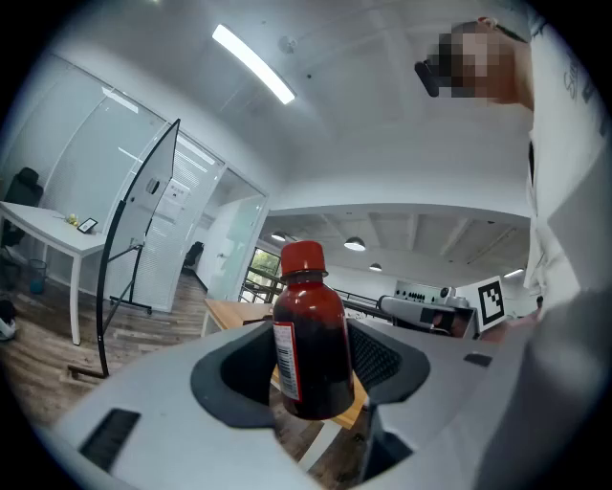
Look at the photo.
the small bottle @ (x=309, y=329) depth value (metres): 0.07
